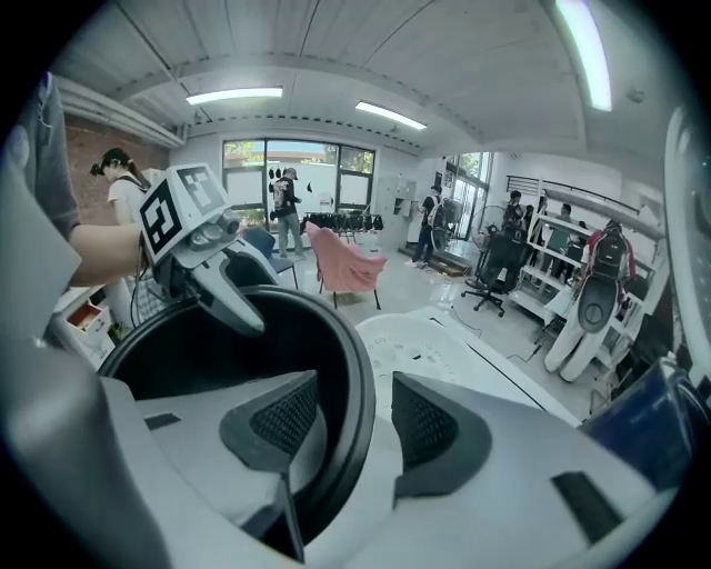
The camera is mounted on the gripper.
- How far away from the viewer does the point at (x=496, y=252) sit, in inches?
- The camera is 65.2 in from the point at (x=496, y=252).
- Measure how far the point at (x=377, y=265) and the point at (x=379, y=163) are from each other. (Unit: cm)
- 350.2 cm or so.
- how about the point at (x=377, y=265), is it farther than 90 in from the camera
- no
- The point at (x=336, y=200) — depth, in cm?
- The camera is 387.8 cm from the point at (x=336, y=200).
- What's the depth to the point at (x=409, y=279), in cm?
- It's roughly 270.7 cm from the lens.
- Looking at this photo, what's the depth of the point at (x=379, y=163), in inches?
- I'd say 139.8 in.
